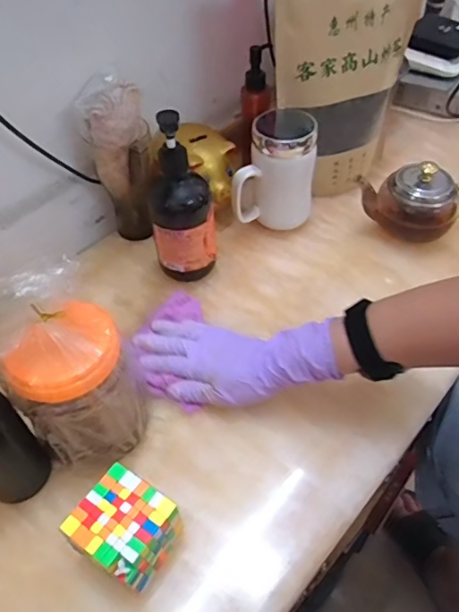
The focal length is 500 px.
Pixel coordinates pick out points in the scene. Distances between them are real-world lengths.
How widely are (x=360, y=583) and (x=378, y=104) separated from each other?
2.388 ft

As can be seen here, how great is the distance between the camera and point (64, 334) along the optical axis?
0.37m

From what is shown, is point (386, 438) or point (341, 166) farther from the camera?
point (341, 166)

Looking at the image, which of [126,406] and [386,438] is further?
[386,438]

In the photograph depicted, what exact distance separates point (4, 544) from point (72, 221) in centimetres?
38.4

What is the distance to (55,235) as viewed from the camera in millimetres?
634

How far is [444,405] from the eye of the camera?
0.56 metres

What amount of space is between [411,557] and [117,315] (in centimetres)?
62.5

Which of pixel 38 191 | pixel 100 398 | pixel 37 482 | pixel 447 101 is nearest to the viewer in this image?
pixel 100 398

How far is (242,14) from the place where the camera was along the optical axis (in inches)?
27.34

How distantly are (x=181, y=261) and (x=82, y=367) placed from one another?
235 millimetres

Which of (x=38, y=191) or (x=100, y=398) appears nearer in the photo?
(x=100, y=398)

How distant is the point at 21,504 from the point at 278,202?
1.464 feet

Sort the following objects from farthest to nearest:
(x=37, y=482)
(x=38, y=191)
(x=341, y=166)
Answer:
(x=341, y=166)
(x=38, y=191)
(x=37, y=482)

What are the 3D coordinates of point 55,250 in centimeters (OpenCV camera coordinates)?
(-22.2, -7.0, 64.0)

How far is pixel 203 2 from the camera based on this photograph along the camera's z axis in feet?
2.24

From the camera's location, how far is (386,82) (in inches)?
25.15

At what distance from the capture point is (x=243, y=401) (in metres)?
0.46

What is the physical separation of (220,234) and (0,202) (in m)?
0.27

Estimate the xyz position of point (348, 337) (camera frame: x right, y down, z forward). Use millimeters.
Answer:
(100, 27, 415)

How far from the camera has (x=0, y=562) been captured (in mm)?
413

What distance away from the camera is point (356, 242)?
649mm

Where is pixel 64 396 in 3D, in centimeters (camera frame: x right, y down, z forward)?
(-12.2, 6.8, 37.0)
